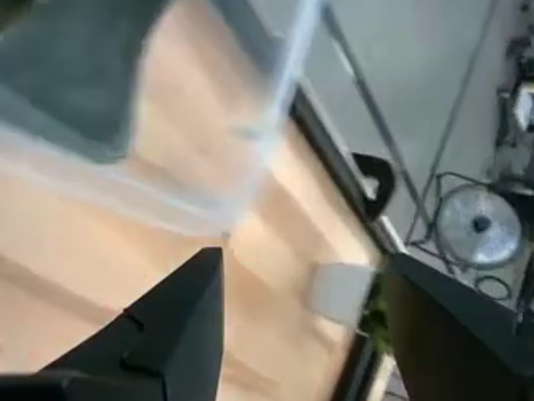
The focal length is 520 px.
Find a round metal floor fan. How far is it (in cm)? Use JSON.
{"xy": [478, 228], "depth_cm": 310.8}
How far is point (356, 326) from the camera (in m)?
0.533
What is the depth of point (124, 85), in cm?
23.3
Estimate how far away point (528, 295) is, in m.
4.750
